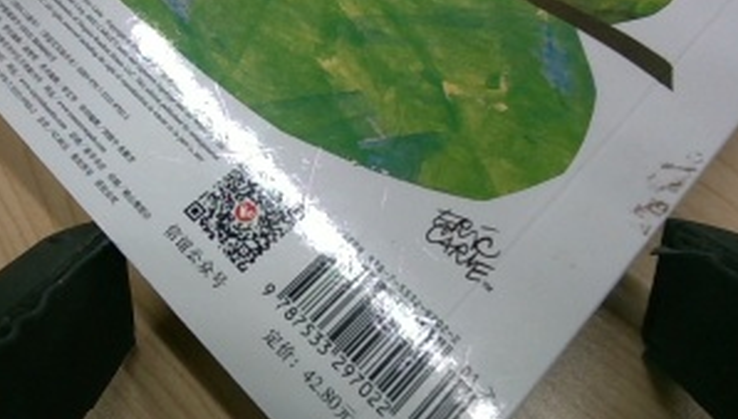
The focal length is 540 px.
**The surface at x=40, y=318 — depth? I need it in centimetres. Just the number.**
5.9

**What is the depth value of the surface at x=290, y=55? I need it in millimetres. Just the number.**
104

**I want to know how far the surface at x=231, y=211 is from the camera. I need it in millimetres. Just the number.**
91

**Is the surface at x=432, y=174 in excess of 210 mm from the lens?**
Nope.

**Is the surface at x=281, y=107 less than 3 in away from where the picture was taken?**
Nope.

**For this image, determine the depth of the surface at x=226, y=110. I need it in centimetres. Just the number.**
9.9

